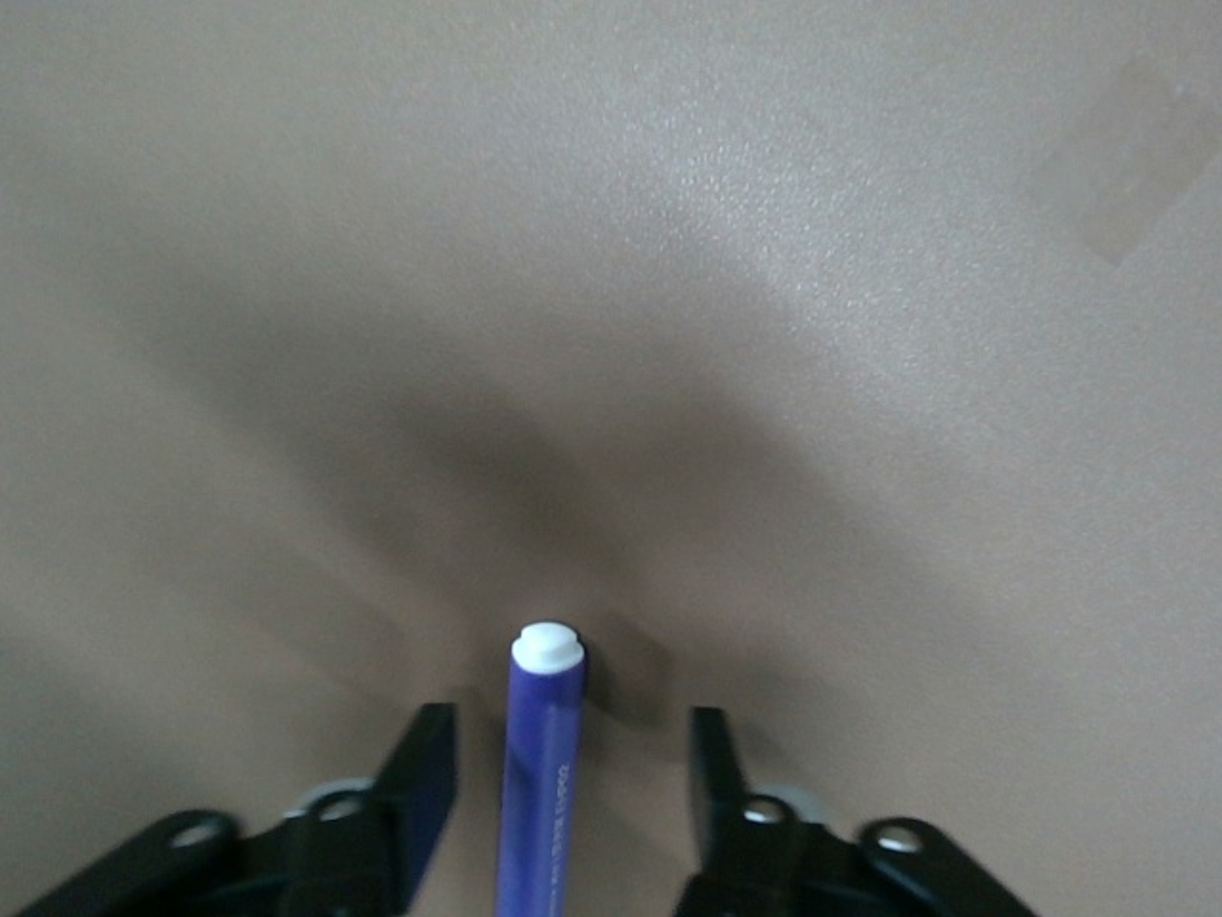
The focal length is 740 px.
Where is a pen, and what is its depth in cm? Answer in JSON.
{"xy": [539, 774], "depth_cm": 15.1}
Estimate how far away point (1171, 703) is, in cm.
15.4
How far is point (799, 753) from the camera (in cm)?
16.2
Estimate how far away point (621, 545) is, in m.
0.15
